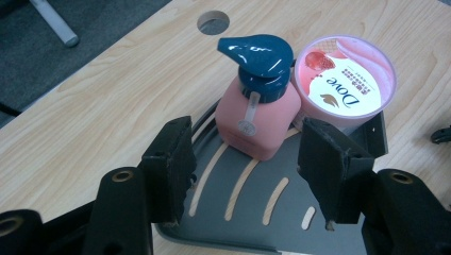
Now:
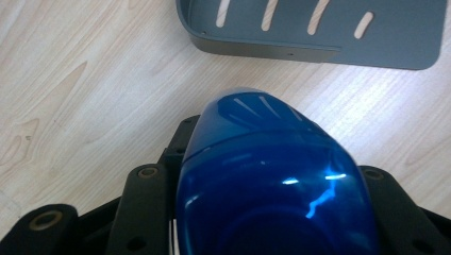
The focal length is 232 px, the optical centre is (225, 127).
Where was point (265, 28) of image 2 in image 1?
[227, 217]
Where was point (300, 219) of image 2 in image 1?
out of view
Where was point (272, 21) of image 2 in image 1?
[234, 212]
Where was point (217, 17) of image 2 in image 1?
[190, 206]
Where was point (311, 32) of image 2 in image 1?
[265, 222]
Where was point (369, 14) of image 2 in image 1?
[312, 208]
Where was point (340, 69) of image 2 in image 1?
out of view
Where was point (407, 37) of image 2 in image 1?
[346, 230]
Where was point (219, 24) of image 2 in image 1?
[191, 214]
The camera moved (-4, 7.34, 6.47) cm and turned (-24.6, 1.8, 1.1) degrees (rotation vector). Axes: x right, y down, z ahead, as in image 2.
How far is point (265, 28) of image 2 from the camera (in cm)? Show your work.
Match in image 1: (227, 217)
Lens distortion: small
Without the rotation = (227, 217) rotated by (24.6, -1.8, -1.1) degrees = (220, 113)
Disparity in y = 113 - 28 = 85 px
Pixels from centre = 113 - 127 = -14 px
Depth = (focal length × move down - pixels from centre × move ahead) / disparity = (232 × 7.34 - (-14) × 6.47) / 85 = (1702.88 - (-90.58)) / 85 = 1793.46 / 85 = 21.1 cm
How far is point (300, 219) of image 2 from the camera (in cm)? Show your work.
Match in image 1: out of view, so can't triangulate
Depth ≈ 6.2 cm
